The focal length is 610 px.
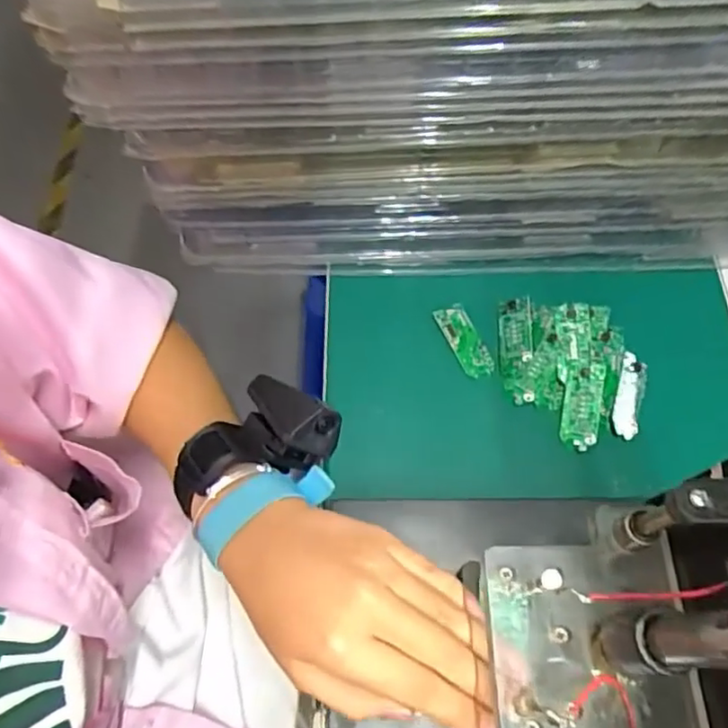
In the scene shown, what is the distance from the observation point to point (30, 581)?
27.1cm

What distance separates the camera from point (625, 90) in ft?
1.098

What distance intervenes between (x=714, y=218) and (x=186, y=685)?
0.504m

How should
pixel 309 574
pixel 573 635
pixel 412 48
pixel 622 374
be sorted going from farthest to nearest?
1. pixel 622 374
2. pixel 412 48
3. pixel 309 574
4. pixel 573 635

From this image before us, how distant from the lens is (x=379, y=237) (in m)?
0.440

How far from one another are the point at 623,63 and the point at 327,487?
0.915 feet

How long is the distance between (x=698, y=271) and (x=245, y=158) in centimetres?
34.3

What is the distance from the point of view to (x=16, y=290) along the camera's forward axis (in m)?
0.297

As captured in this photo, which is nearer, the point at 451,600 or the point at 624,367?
the point at 451,600

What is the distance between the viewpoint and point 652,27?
0.987 ft

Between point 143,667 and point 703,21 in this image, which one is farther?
point 143,667

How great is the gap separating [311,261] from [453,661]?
0.293 m

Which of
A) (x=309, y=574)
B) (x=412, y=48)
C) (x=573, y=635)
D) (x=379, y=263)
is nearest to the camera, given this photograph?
(x=573, y=635)

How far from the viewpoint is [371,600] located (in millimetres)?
265

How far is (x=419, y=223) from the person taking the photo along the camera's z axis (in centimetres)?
43.1

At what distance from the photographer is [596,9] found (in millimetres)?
295

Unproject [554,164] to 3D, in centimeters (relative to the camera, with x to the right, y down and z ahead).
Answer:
(12.0, -12.6, 38.6)

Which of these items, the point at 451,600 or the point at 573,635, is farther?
the point at 451,600

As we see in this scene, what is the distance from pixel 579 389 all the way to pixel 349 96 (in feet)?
0.778

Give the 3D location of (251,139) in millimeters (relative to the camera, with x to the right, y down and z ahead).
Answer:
(-68, -135, 367)

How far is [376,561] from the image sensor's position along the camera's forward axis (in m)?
0.282

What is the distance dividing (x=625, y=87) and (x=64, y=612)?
15.50 inches

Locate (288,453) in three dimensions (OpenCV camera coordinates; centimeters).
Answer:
(-4.2, 5.0, 34.0)
